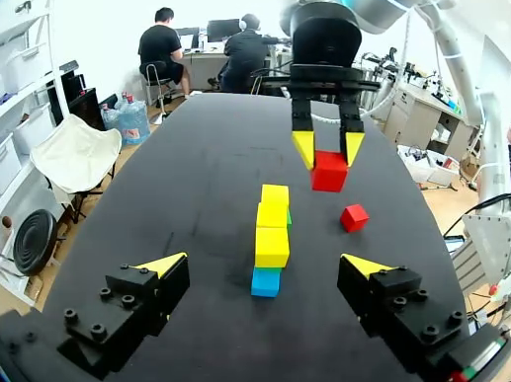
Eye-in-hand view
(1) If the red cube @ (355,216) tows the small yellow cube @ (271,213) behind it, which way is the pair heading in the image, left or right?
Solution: right
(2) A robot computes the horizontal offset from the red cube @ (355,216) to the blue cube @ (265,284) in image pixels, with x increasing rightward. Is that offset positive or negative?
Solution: negative
